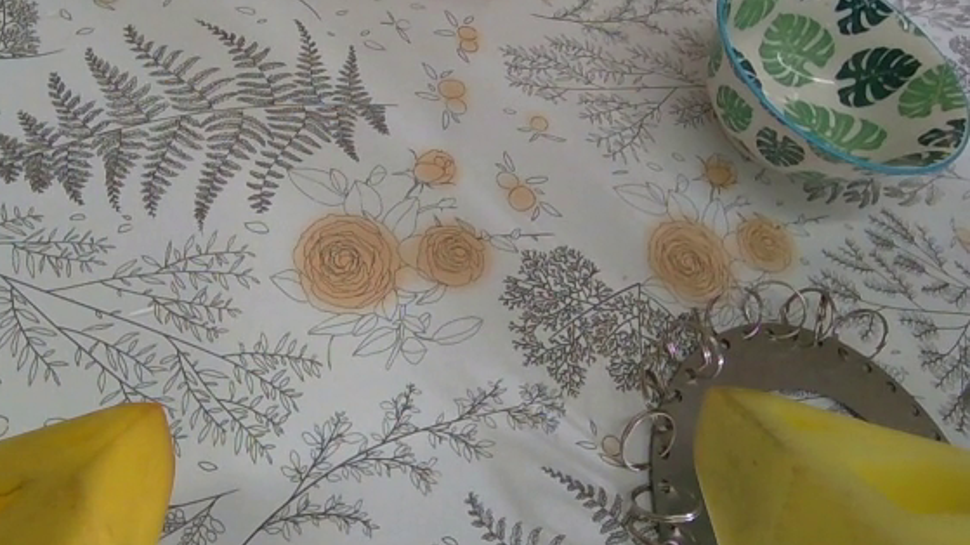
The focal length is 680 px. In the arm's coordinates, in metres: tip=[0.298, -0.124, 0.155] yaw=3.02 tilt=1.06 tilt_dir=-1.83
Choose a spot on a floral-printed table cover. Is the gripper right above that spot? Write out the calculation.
Floral-printed table cover: pixel (386, 228)
Going straight down, the gripper lands at: (326, 540)
Error right in the image ≈ 0.015 m
Error up in the image ≈ 0.111 m
Image right, in the arm's axes = (cos(yaw), sin(yaw)) = (cos(3.02), sin(3.02)) = (-0.993, 0.121)
Image up, in the arm's axes = (-sin(yaw), cos(yaw)) = (-0.121, -0.993)
Move = error right × image right + error up × image up = 0.015 × (-0.993, 0.121) + 0.111 × (-0.121, -0.993) = (-0.028, -0.108) m
New position = tip + move = (0.298, -0.124) + (-0.028, -0.108) = (0.270, -0.232) m
Length of the move = √((-0.028)² + (-0.108)²) = 0.112 m
Lined up (within 0.02 m)? 0.112 ≥ 0.02, so no
